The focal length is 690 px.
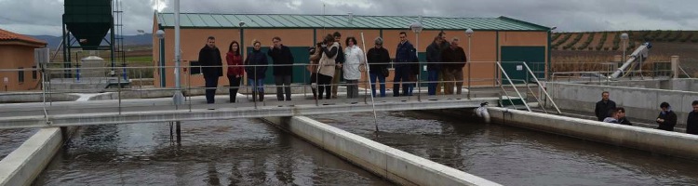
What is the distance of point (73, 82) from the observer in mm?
27266

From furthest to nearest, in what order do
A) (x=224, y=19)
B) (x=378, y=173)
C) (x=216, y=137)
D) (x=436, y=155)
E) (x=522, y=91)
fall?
(x=224, y=19) > (x=522, y=91) > (x=216, y=137) > (x=436, y=155) > (x=378, y=173)

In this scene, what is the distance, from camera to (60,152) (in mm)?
12461

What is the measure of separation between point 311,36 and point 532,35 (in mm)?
10482

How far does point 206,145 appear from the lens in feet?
43.5

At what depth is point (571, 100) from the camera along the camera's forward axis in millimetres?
17750

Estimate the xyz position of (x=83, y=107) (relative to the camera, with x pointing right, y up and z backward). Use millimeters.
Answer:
(-5230, -284, -13555)

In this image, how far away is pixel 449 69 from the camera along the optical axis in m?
15.5

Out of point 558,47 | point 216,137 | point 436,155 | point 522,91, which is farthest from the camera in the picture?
point 558,47

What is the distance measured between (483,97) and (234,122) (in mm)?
6293

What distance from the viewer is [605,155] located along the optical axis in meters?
11.6

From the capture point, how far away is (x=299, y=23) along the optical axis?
2912cm

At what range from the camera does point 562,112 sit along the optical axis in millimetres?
16344

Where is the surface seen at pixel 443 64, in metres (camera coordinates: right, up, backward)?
(2.11, 0.64, -15.41)

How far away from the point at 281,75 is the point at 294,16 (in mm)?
18399

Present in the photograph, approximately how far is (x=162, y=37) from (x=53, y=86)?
650 cm

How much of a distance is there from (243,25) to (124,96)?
6.49m

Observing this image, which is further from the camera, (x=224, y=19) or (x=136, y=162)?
(x=224, y=19)

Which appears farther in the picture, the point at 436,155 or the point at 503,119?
the point at 503,119

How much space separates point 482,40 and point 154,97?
14.8 meters

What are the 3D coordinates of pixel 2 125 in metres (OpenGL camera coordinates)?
(-5.90, -0.55, -11.73)

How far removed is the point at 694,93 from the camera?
14281 mm
